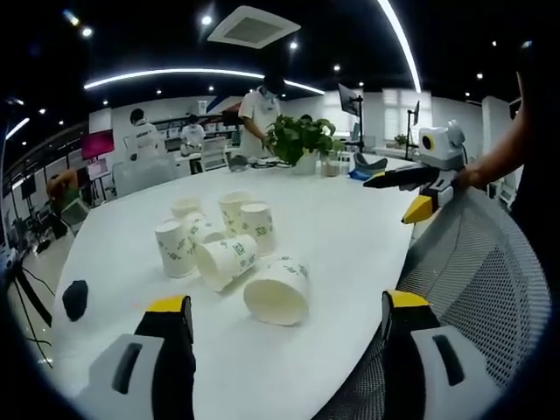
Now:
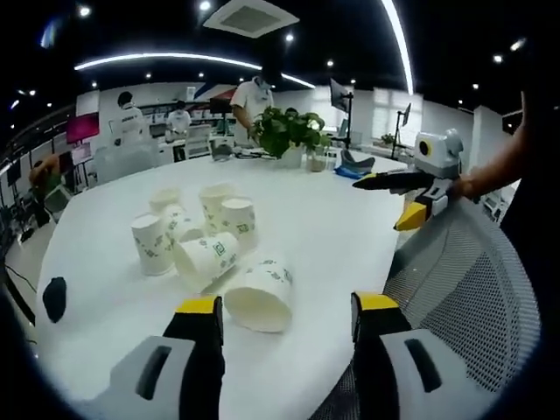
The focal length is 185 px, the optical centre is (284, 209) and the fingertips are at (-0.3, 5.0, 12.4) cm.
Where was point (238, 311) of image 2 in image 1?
[257, 305]
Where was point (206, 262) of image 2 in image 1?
[226, 262]
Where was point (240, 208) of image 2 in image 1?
[258, 211]
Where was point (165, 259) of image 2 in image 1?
[188, 262]
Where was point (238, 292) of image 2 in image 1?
[256, 287]
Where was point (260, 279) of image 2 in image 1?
[277, 273]
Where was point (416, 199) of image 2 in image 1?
[421, 192]
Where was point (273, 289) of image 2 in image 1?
[290, 281]
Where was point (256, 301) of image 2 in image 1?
[274, 293]
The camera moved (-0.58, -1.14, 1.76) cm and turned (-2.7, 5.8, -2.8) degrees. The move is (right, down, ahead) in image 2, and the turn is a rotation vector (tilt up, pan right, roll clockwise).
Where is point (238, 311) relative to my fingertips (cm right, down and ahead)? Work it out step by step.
In image 1: (257, 305)
Lens distortion: too large to triangulate
Estimated depth ≈ 17.5 cm
Right of the camera ≈ -5.0 cm
Down from the camera ≈ 11.0 cm
From the fingertips = (right, down, depth) − fingertips = (-5.0, 11.0, 17.5) − (-0.3, 5.0, 12.4) = (-4.7, 6.0, 5.1) cm
Between the fingers? no
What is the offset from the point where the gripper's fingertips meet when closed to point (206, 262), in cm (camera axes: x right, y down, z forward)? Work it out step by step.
In image 1: (226, 262)
Lens distortion: too large to triangulate
Estimated depth ≈ 20.6 cm
Right of the camera ≈ -9.6 cm
Down from the camera ≈ 6.6 cm
From the fingertips = (right, down, depth) − fingertips = (-9.6, 6.6, 20.6) − (-0.3, 5.0, 12.4) = (-9.3, 1.6, 8.2) cm
Between the fingers? no
